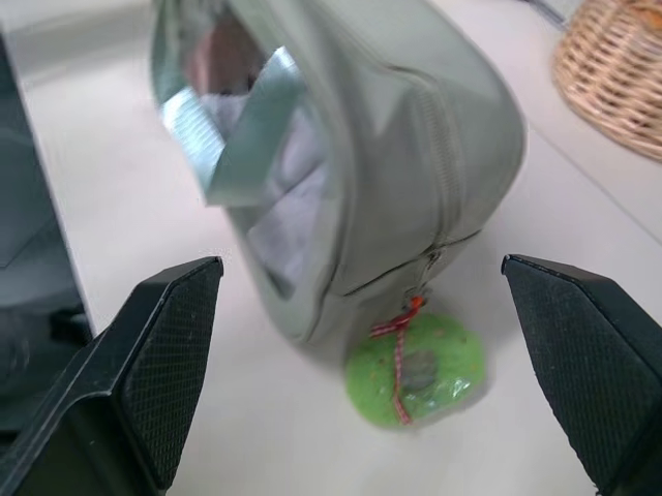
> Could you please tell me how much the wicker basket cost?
Can't tell from the photo.
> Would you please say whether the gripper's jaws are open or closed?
The gripper's jaws are open.
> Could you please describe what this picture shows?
A grey-green zippered pouch with a round green charm on a red cord lies on a white surface between two black gripper fingers, with part of a woven basket in the upper right corner.
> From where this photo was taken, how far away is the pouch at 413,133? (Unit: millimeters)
139
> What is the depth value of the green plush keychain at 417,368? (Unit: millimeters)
232
